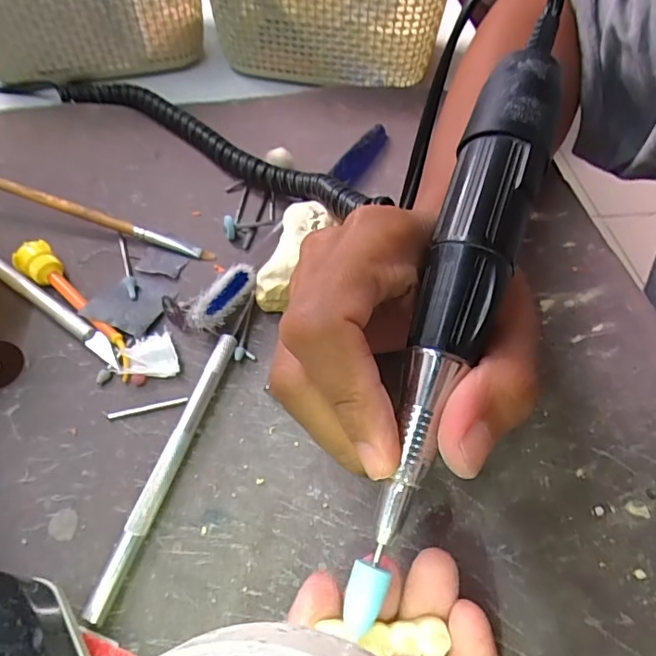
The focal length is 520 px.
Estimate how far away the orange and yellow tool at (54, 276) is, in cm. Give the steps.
Edge pixels: (17, 248), (130, 364)
True size across the view ≈ 7.5 cm
Size in the image = √((130 − 17)² + (364 − 248)²) = 162 px
Depth = focal length × true size / size in the image = 520 × 7.5 / 162 = 24.1 cm
